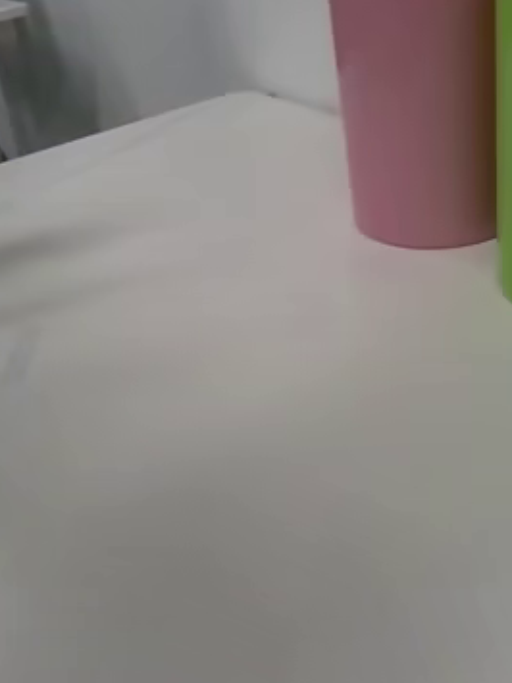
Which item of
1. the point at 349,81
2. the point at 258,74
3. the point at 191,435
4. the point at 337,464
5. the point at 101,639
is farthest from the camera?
the point at 258,74

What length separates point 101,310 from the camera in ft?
2.03

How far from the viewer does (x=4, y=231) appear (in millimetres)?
801

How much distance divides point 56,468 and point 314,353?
18.6cm

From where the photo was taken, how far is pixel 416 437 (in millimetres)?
431

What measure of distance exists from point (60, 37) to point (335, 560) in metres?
1.89

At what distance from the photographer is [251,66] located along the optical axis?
44.62 inches

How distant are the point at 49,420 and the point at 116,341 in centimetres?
9.6

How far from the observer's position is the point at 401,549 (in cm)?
36.4

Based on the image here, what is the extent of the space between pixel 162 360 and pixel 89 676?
0.25 metres

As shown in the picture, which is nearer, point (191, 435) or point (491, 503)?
point (491, 503)

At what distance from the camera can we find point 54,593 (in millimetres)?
372

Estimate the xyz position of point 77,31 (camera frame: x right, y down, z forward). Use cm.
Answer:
(-42.7, -74.3, 180.9)

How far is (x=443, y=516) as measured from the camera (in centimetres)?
37.7

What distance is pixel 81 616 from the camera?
1.173ft

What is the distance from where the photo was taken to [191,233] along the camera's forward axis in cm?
72.3

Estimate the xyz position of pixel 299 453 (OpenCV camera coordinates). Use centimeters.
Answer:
(2.5, 6.4, 43.5)

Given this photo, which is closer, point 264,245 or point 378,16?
point 378,16

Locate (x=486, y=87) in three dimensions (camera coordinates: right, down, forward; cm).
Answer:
(16.7, -18.5, 55.1)

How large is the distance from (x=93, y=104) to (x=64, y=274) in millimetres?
1379

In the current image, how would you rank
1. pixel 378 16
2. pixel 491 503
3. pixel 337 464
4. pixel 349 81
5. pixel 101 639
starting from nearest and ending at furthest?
pixel 101 639 < pixel 491 503 < pixel 337 464 < pixel 378 16 < pixel 349 81

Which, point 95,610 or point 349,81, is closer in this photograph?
point 95,610

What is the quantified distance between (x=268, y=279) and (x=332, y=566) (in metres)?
0.31
